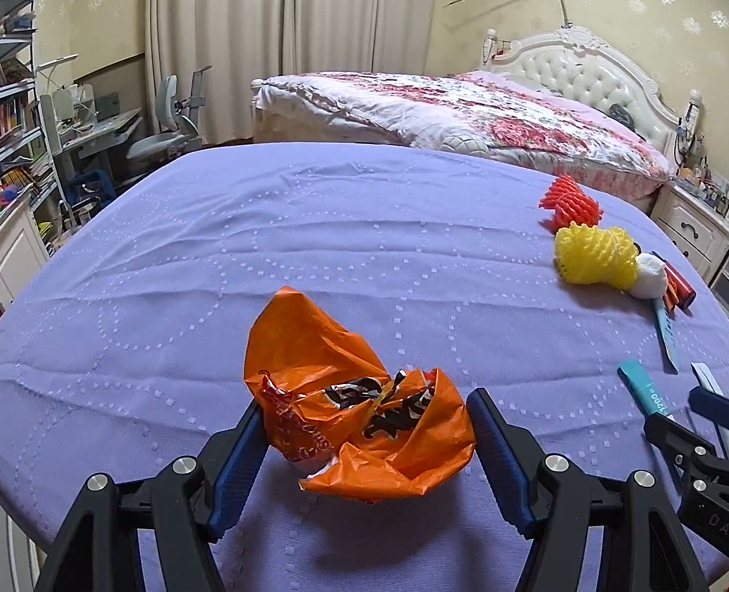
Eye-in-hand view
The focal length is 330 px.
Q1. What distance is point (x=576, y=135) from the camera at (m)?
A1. Roughly 0.827 metres.

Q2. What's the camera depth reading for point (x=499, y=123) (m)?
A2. 0.657 metres from the camera.

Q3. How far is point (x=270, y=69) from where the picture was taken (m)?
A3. It's about 2.105 metres away.

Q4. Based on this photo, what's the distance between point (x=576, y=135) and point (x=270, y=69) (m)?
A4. It's about 2.313 metres.

